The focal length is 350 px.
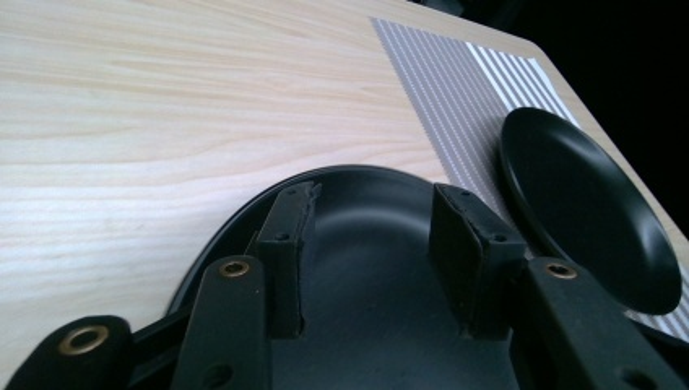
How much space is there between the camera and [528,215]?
27.5cm

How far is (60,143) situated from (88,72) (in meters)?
0.05

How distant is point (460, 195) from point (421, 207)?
12.1cm

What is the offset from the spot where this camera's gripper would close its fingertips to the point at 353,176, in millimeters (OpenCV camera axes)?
(-5, -18, 82)

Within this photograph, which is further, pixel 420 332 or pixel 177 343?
pixel 420 332

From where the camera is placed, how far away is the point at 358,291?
7.25 inches

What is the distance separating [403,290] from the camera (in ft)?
0.65

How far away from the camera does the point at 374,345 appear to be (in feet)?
0.58

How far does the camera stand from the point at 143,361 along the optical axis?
0.201ft

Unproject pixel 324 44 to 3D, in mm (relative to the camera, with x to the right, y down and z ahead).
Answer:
(-18, -131, 306)

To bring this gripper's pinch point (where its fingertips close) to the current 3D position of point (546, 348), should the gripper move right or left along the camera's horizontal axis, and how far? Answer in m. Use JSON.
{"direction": "right", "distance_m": 0.025}

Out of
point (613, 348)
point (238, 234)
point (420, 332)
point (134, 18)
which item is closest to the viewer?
point (613, 348)

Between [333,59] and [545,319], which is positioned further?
[333,59]

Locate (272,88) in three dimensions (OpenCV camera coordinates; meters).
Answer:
(-0.052, -0.076, 0.251)

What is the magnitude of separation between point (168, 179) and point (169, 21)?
127 millimetres

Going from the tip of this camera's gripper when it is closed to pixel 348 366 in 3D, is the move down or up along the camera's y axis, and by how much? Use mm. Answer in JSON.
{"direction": "down", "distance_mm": 73}

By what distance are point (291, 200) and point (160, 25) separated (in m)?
0.21

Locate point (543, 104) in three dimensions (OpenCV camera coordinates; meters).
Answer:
(0.259, -0.118, 0.456)

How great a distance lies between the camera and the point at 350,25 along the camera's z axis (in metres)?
0.34

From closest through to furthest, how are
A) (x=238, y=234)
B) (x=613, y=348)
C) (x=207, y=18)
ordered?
(x=613, y=348) < (x=238, y=234) < (x=207, y=18)

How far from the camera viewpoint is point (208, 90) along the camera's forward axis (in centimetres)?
22.4

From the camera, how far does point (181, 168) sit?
0.622 ft

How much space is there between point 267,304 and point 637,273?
387 millimetres

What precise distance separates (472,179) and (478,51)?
0.776 feet

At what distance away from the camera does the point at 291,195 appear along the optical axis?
0.321 ft

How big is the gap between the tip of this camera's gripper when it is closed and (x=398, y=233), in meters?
0.10

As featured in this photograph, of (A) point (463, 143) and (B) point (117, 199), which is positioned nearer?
(B) point (117, 199)
